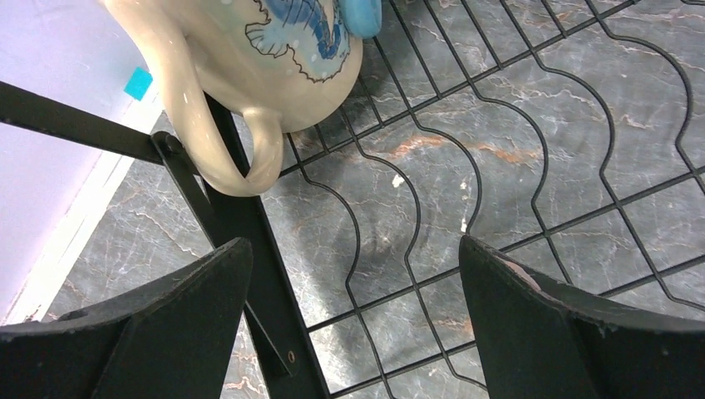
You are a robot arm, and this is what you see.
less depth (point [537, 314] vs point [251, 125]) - Point [537, 314]
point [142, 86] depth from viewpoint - 0.306 metres
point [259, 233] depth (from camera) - 0.202 metres
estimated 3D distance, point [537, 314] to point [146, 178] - 0.275 metres
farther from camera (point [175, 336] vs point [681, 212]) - Point [681, 212]
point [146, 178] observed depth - 0.268 metres
